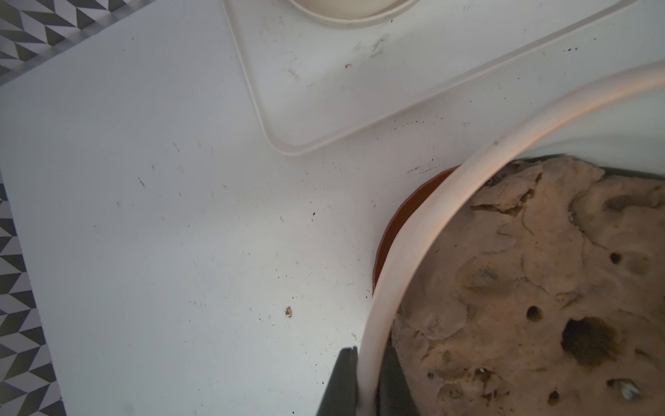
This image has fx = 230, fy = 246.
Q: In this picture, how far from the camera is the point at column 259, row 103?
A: That's 0.228 meters.
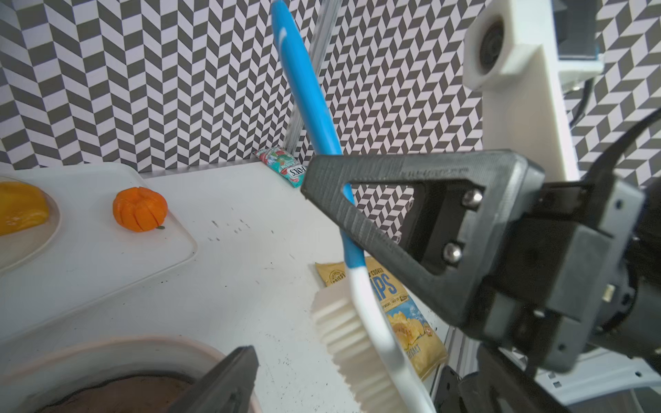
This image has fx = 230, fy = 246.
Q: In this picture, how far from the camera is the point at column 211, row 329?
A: That's 0.362 meters.
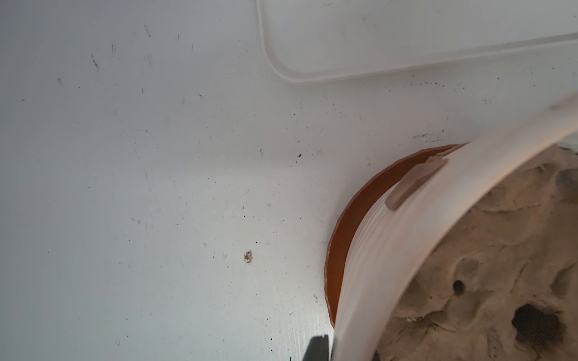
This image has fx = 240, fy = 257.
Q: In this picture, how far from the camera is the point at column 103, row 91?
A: That's 0.242 meters.
